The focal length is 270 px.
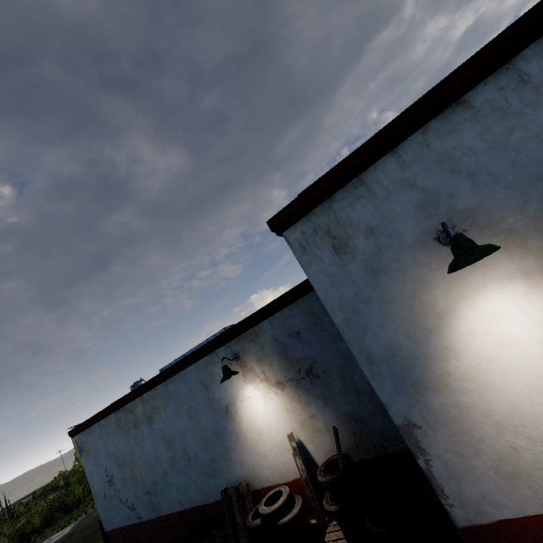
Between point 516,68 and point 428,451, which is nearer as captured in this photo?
point 516,68

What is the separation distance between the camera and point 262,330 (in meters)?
5.95

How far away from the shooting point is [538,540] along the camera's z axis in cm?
274

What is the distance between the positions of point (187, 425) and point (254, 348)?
3.10 m

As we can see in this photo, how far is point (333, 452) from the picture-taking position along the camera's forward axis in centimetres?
533

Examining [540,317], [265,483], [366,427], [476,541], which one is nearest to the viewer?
[540,317]

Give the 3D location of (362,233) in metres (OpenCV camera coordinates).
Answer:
(1.14, -0.47, 3.40)

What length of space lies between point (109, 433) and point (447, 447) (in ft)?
31.5

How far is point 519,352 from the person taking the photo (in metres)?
2.76

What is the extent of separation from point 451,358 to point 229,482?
6.17m

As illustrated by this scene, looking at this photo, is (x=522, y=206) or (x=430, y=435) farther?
(x=430, y=435)

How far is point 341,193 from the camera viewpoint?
138 inches

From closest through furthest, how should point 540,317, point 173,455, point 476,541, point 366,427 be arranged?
point 540,317
point 476,541
point 366,427
point 173,455

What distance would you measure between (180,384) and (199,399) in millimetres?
702

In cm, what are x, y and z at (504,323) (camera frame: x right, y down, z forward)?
(241, 54, 280)

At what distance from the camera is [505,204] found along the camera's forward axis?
2768 millimetres

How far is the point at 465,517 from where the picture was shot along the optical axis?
3.02m

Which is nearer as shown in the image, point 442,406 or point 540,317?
point 540,317

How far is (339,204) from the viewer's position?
3.52 metres

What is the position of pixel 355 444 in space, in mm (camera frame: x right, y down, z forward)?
(1592, 3257, 5121)

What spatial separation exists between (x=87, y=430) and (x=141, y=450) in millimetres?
2691

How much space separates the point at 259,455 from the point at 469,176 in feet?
21.4

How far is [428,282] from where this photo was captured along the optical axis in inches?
122
